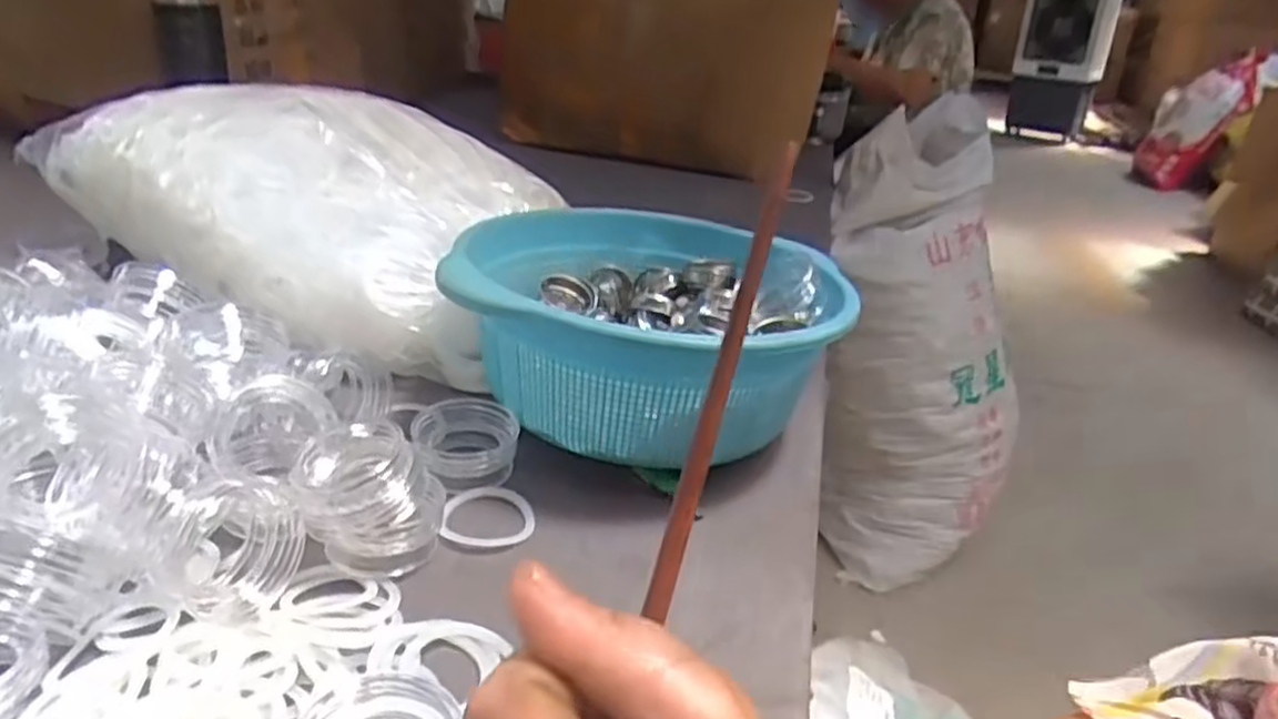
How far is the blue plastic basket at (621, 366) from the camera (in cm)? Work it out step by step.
Edges: (439, 260), (847, 333)
Physical size ≈ 31.4 cm
Apparent size = √((847 - 439)² + (333 - 260)²) = 414 px
Focal length ≈ 810 px
Distance from the camera = focal length · physical size / apparent size = 810 · 31.4 / 414 = 61.4 cm
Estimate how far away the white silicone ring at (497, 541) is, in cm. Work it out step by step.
Edges: (441, 518), (535, 518)
Physical size ≈ 5.8 cm
Apparent size = 535 - 441 = 94 px
Distance from the camera = focal length · physical size / apparent size = 810 · 5.8 / 94 = 50.0 cm
